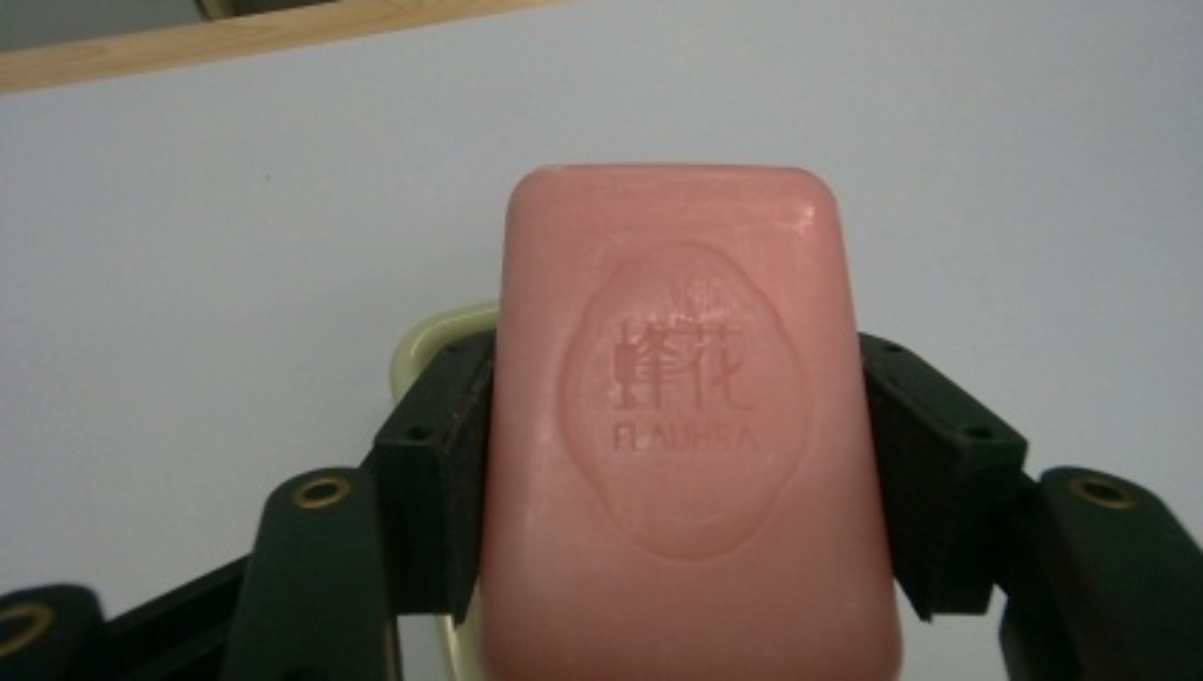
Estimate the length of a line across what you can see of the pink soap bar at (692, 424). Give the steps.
Physical span ≈ 4.4 cm
Endpoints: (492, 424), (866, 424)
Span in pixels = 866 - 492 = 374 px
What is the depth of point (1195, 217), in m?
0.272
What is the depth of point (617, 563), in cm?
6.4
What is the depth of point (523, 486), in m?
0.068
